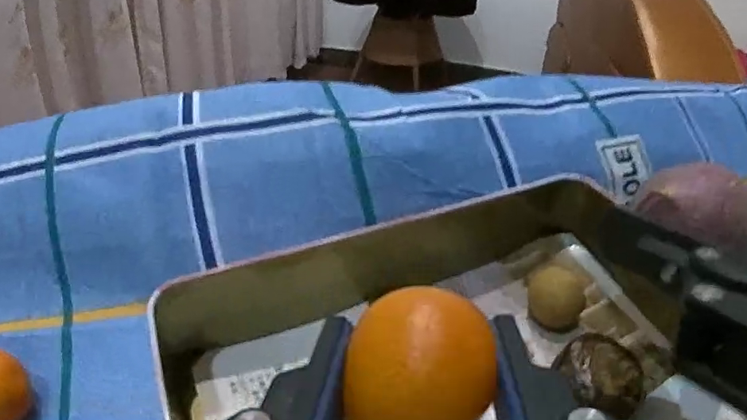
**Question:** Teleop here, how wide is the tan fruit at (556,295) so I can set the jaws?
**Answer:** I'd estimate 0.025 meters.

